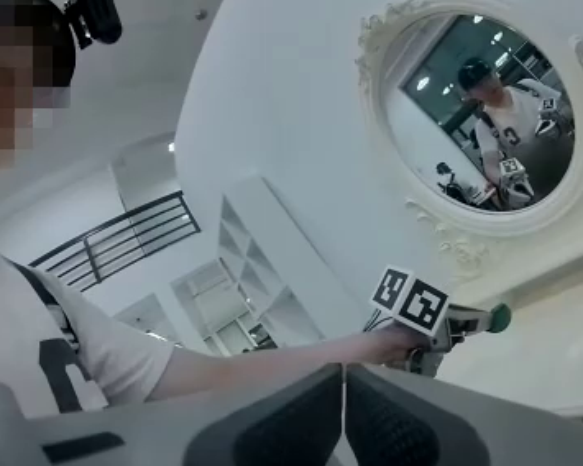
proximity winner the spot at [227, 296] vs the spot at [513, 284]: The spot at [513, 284].
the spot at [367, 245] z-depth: 102.2 centimetres.
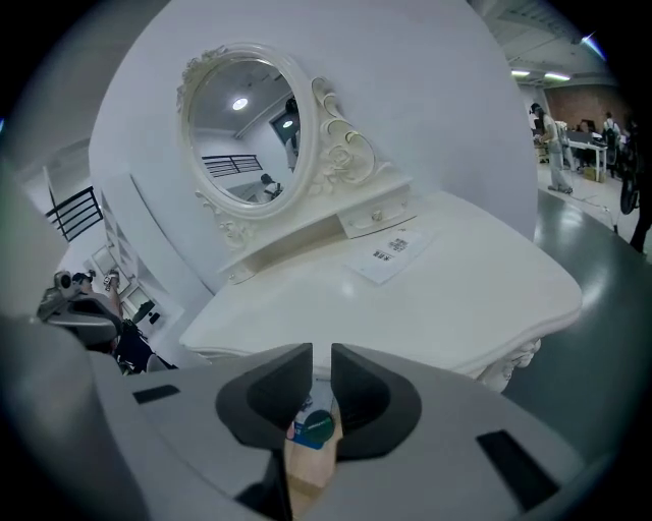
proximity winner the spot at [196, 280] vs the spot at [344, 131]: The spot at [344, 131].
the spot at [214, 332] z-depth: 35.1 centimetres.
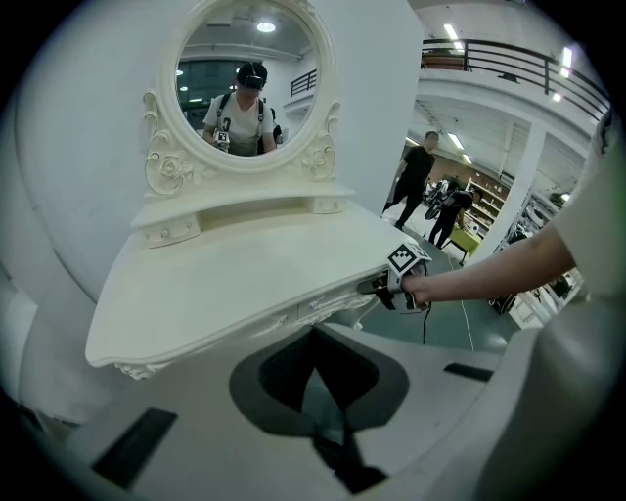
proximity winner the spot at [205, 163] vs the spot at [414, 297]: The spot at [414, 297].
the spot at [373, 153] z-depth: 65.7 centimetres.
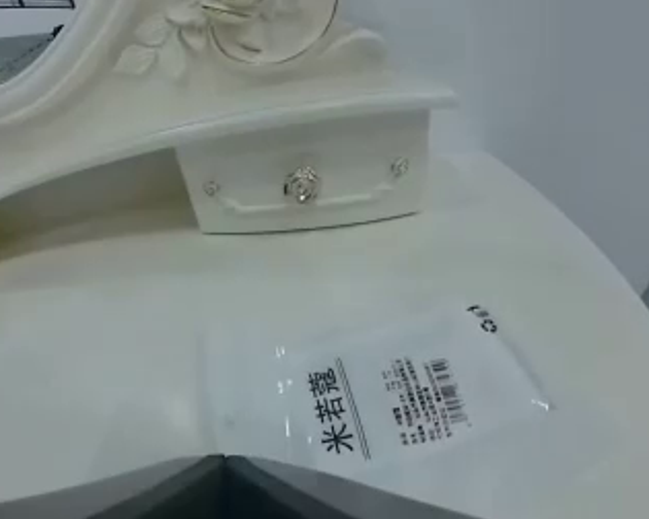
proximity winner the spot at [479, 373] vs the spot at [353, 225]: The spot at [479, 373].
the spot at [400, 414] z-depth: 11.7 centimetres.
